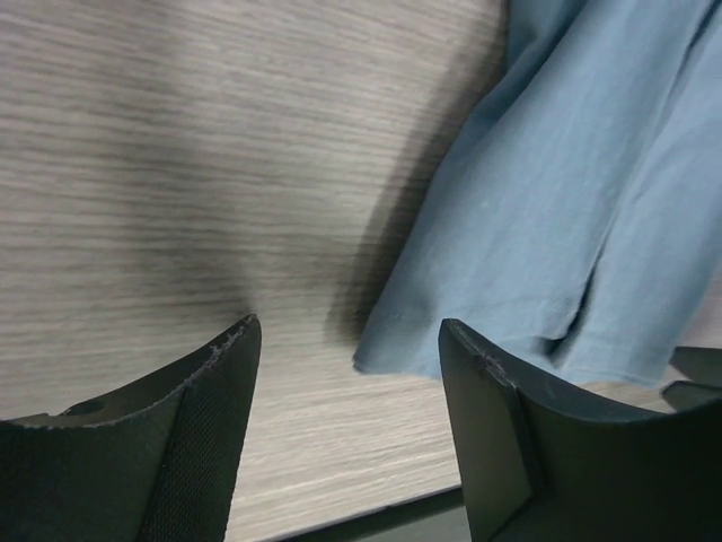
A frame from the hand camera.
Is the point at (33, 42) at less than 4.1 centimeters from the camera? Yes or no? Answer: no
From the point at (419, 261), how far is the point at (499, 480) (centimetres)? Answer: roughly 7.7 centimeters
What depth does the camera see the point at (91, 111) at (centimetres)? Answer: roughly 10.7 centimeters
